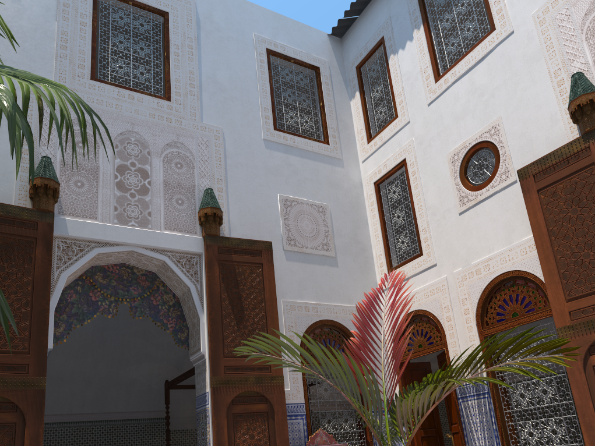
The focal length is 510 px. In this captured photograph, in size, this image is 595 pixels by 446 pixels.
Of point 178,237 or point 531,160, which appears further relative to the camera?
point 178,237

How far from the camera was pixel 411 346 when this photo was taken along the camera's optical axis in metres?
4.39

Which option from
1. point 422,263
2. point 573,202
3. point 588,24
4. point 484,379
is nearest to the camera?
point 484,379

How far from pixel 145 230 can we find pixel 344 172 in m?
2.22

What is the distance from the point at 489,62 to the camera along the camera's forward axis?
4199 mm

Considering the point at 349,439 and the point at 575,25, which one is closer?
the point at 575,25

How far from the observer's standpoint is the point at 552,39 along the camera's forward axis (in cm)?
374

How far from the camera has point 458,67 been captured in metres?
4.47

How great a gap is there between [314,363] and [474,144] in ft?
7.15

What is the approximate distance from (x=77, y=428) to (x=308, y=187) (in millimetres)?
3700

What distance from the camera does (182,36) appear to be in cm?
493

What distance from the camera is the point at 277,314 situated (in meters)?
4.03

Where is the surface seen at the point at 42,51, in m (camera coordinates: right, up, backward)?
(-1.94, 1.29, -4.14)

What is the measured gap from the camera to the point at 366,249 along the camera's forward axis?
16.4 feet

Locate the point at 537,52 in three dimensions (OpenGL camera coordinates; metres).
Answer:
(1.69, 1.18, -3.83)

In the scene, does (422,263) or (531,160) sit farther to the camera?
(422,263)

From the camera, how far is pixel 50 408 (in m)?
5.41

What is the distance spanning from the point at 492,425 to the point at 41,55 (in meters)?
4.35

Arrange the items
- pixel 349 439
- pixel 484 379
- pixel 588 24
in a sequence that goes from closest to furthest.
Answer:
1. pixel 484 379
2. pixel 588 24
3. pixel 349 439

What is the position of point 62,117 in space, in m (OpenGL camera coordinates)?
(-1.31, 0.58, -2.97)

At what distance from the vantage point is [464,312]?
3.93 meters

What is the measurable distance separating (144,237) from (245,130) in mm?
1530

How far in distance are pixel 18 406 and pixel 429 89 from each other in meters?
4.04
